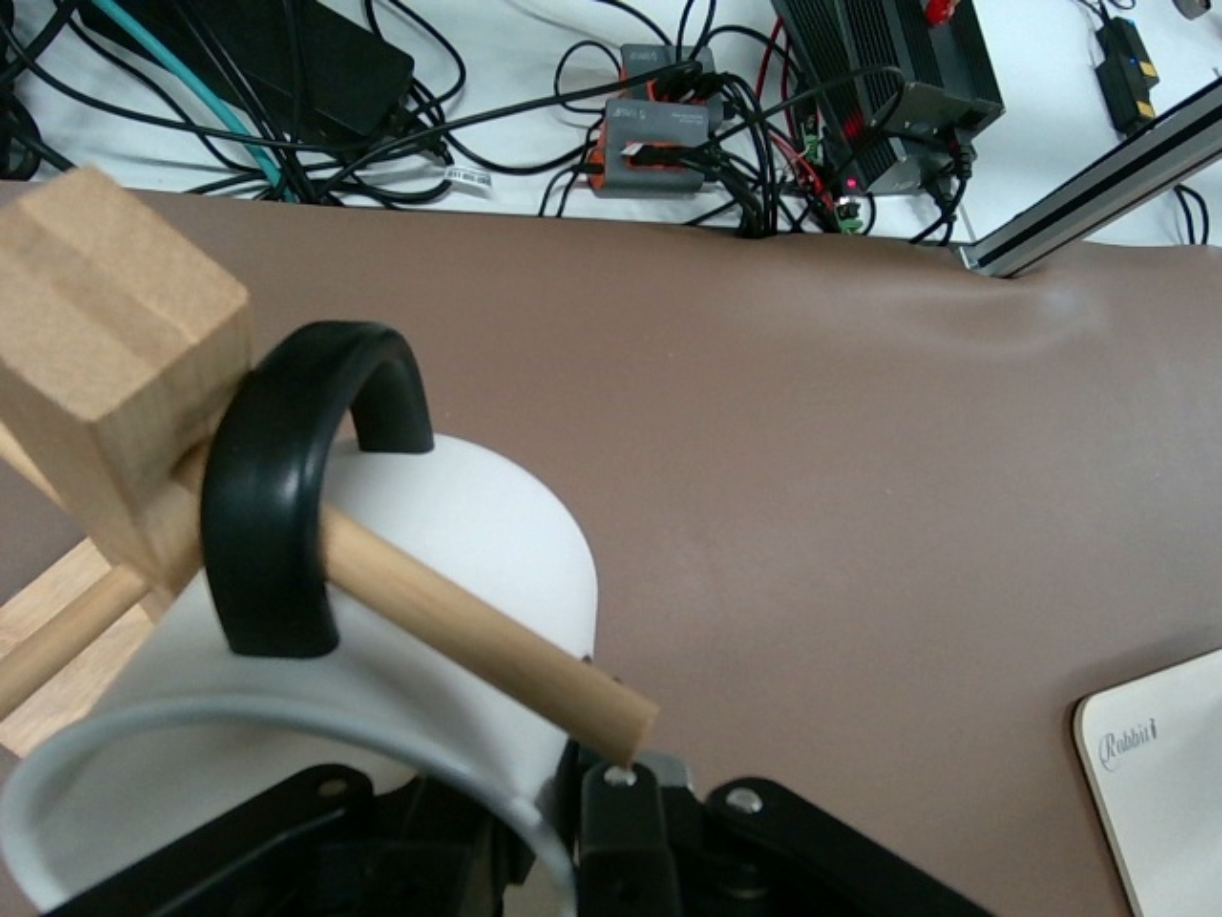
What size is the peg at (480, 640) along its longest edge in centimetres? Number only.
5.2

